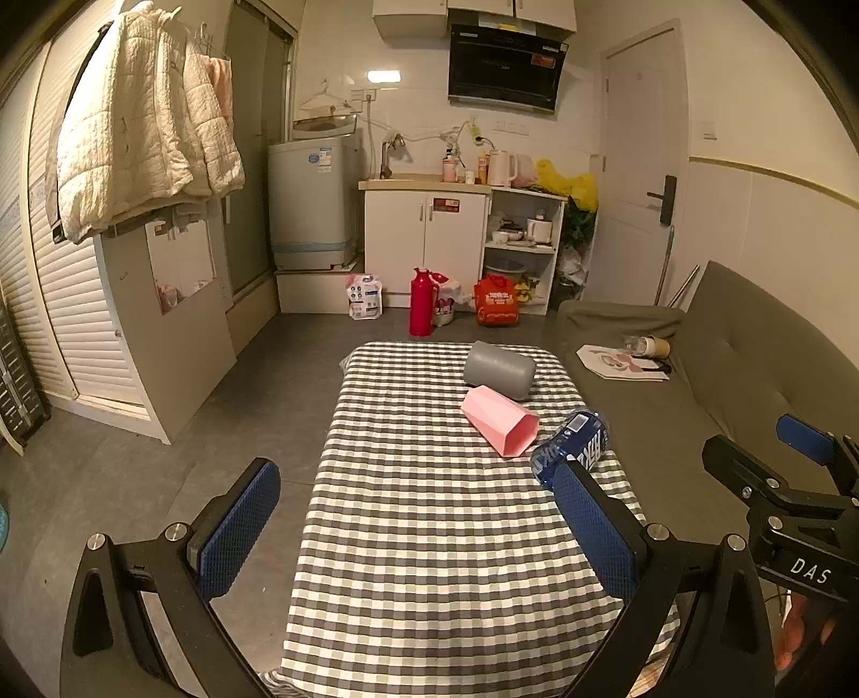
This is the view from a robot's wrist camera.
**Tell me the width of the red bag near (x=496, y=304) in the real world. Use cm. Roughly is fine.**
24 centimetres.

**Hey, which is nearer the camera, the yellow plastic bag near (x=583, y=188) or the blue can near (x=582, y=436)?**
The blue can.

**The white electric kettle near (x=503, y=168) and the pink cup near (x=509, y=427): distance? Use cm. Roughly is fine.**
189 centimetres.

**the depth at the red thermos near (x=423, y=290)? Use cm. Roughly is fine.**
164 centimetres.

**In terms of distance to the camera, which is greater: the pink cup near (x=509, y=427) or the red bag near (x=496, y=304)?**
The red bag.

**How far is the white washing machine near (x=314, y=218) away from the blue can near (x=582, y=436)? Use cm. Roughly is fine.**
181 centimetres.

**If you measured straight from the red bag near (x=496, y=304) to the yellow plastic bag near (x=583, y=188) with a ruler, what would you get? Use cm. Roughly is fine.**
101 centimetres.

